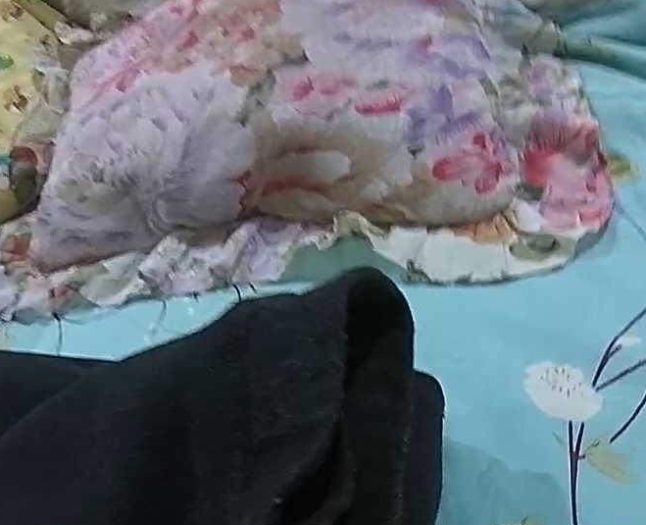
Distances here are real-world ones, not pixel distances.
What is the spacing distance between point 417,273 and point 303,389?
0.162m

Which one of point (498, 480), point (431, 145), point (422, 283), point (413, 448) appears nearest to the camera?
point (413, 448)

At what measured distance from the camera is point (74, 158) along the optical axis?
42.7 centimetres

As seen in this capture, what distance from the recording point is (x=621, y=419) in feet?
0.652

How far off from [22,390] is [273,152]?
0.197 metres

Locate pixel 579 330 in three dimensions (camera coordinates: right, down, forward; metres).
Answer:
(0.110, 0.025, 0.241)

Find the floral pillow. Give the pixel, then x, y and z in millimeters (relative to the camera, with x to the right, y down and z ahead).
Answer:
[316, 107], at (-3, -91, 345)

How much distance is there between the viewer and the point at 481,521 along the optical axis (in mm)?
183

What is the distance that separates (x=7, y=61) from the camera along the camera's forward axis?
20.18 inches

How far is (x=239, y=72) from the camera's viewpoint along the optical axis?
37.3cm

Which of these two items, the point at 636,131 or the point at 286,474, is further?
the point at 636,131

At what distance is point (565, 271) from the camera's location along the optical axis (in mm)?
272

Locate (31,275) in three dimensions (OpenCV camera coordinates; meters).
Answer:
(-0.233, 0.004, 0.447)

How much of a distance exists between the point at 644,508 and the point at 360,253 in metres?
0.195

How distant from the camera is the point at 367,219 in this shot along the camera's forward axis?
0.327m

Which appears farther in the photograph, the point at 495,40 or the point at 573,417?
the point at 495,40

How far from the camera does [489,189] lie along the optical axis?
317 millimetres

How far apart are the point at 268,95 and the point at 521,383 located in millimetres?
225
